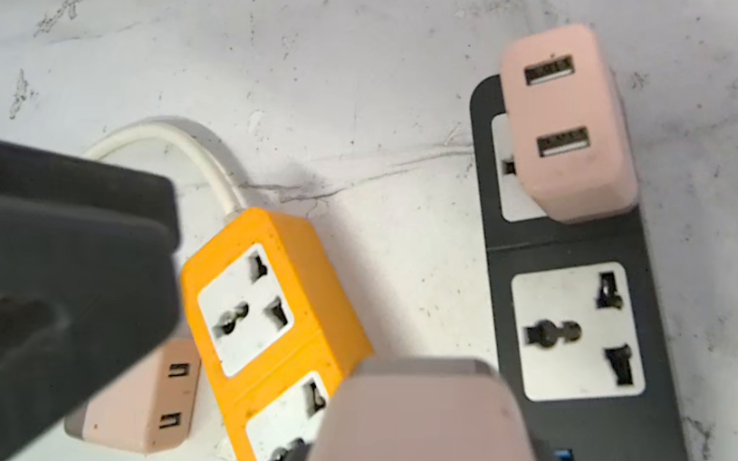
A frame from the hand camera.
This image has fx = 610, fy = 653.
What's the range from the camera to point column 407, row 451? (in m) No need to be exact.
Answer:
0.07m
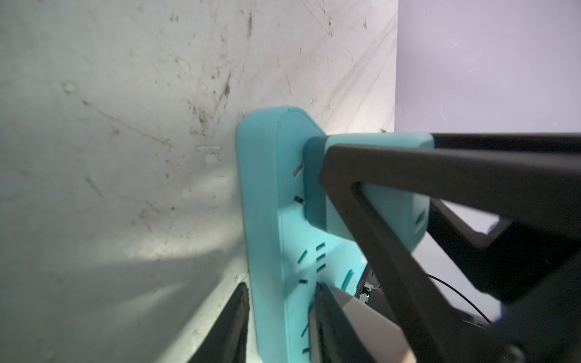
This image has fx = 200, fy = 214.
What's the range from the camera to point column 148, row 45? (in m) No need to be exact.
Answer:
0.07m
